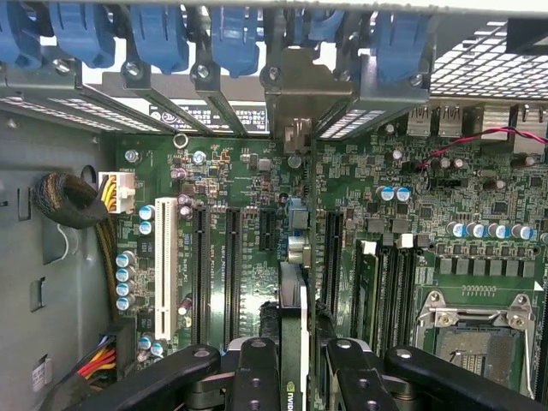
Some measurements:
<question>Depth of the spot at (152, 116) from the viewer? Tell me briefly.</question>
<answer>From where the picture was taken, the spot at (152, 116) is about 0.153 meters away.</answer>
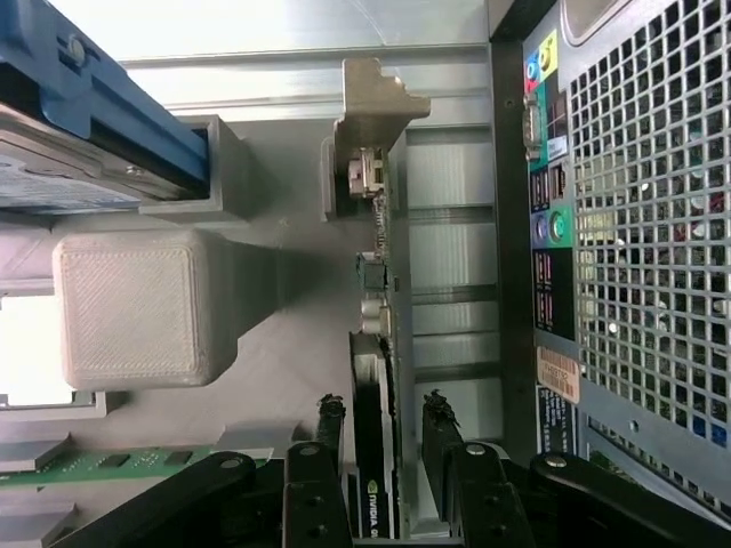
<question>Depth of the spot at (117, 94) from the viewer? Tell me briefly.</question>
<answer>From where the picture was taken, the spot at (117, 94) is about 0.108 meters away.</answer>
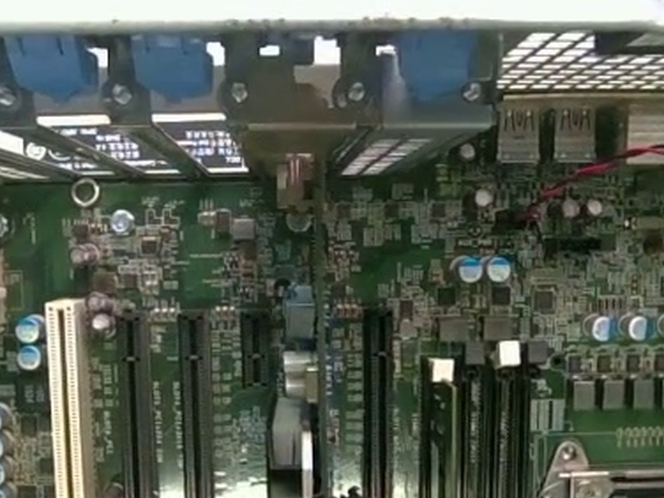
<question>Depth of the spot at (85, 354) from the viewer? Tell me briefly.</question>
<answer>From where the picture was taken, the spot at (85, 354) is about 0.224 meters away.</answer>
